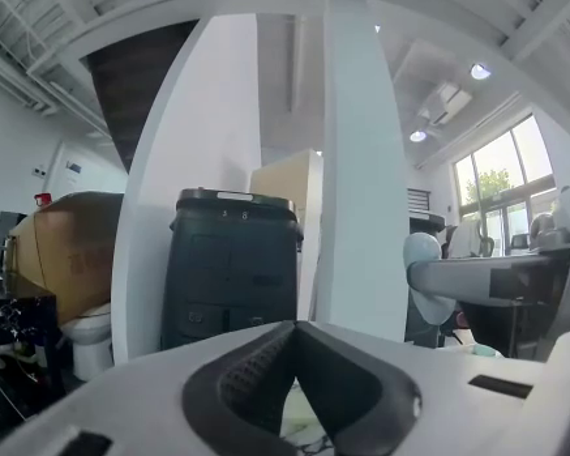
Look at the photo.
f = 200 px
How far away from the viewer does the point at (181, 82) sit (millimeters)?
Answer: About 880mm
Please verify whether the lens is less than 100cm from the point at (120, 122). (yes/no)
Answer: No
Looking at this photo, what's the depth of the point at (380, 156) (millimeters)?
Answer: About 503mm
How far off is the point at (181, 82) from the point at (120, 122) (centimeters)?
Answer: About 164.6cm
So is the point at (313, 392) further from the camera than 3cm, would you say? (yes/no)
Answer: Yes
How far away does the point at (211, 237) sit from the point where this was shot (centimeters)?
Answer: About 73.5cm
